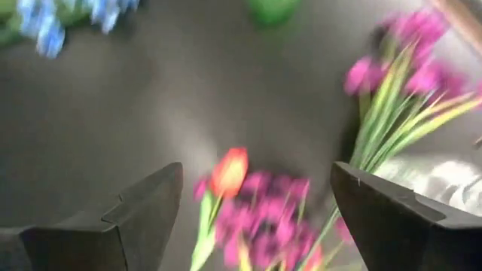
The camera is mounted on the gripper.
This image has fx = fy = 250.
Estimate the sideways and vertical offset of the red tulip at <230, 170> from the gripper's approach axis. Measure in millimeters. 22 to the left, then 82 down
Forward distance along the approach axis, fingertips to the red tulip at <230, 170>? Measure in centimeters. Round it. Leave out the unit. 15
